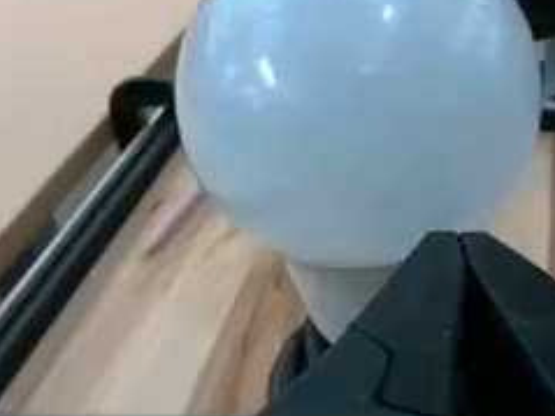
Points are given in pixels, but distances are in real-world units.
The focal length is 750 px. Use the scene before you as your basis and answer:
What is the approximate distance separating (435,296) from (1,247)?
19.81 inches

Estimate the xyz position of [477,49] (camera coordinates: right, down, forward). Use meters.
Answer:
(0.035, -0.027, 0.126)

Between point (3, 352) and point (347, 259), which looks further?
point (3, 352)

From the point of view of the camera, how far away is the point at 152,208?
21.79 inches

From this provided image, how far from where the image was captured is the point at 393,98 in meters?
0.124

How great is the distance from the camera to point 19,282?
1.614 ft

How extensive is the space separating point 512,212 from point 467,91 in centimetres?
38.5

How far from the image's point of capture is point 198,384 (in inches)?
16.86

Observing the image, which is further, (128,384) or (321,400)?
(128,384)

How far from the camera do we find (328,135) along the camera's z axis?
0.126 metres

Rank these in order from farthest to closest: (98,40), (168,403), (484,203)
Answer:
1. (98,40)
2. (168,403)
3. (484,203)

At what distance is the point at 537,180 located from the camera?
510 mm

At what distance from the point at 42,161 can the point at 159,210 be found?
0.117 m

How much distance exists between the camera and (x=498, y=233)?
0.477m

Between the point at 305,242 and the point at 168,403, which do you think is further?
the point at 168,403

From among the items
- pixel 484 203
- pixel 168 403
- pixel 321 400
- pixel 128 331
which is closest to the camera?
pixel 321 400

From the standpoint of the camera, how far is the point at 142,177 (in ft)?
1.864

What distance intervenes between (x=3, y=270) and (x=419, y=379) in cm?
51.2

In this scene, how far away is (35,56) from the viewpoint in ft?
2.455

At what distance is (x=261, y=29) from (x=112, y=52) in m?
0.630

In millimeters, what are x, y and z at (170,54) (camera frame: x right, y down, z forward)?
(-99, -146, 724)

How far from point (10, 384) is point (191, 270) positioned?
0.117 metres

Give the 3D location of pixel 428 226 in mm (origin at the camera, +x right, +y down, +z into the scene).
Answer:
(27, 3, 132)
